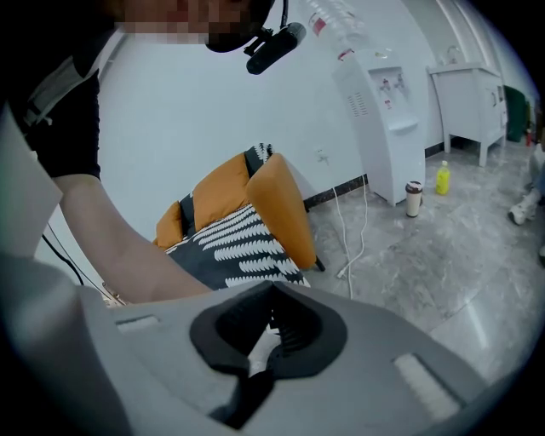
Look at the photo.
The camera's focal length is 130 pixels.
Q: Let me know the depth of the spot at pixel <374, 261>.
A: about 469 mm
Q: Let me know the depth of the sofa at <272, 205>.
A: about 338 mm
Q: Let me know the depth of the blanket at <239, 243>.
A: about 421 mm
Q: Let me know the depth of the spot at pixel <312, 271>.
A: about 610 mm
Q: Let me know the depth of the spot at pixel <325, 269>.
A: about 582 mm
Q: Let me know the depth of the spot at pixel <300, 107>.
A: about 658 mm
